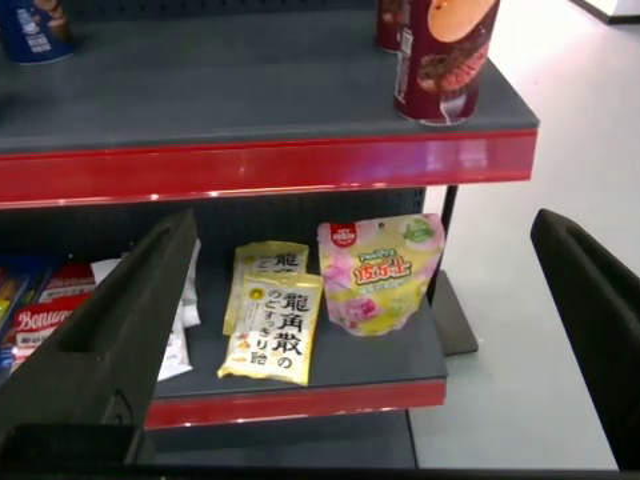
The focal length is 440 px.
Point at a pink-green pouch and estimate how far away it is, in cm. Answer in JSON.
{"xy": [379, 272], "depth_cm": 61.3}
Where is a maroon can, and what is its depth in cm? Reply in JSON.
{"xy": [444, 54], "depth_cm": 29.5}
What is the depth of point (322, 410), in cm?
64.2
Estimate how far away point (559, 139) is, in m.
1.922
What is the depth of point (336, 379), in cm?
64.1
